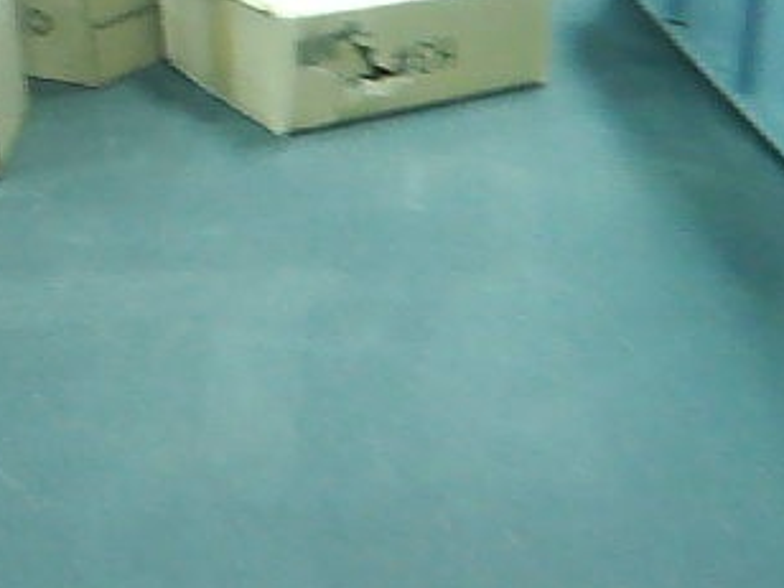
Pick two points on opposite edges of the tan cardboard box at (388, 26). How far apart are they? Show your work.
Actual size ≈ 30.9 cm
Edges: (168, 51), (548, 8)
Size in pixels = √((548 - 168)² + (51 - 8)²) = 382 px
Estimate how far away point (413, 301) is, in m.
0.70
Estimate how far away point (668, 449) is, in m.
0.57
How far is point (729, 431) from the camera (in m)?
0.58
